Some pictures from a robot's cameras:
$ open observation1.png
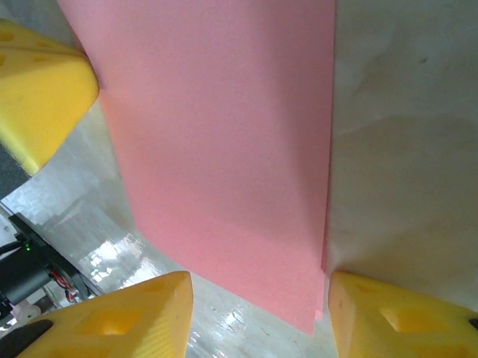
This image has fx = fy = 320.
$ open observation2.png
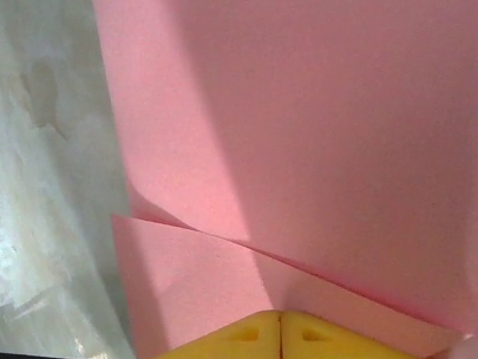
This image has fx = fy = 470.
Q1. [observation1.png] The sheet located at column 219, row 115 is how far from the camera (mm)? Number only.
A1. 86

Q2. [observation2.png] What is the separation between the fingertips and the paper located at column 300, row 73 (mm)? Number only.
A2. 52

